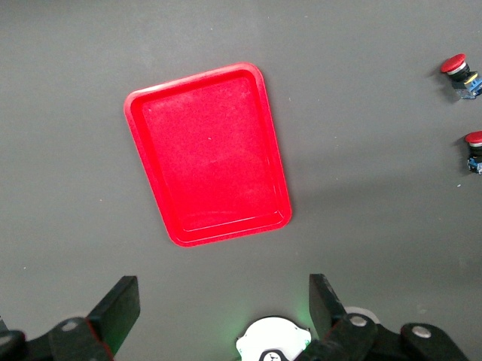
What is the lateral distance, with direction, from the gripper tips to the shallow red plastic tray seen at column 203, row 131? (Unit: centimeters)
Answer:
7 cm to the left, more or less.
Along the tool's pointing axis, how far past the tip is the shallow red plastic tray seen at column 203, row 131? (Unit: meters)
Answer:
The shallow red plastic tray seen at column 203, row 131: 0.42 m.
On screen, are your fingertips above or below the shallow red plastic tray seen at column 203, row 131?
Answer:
In the picture, the fingertips are below the shallow red plastic tray seen at column 203, row 131.
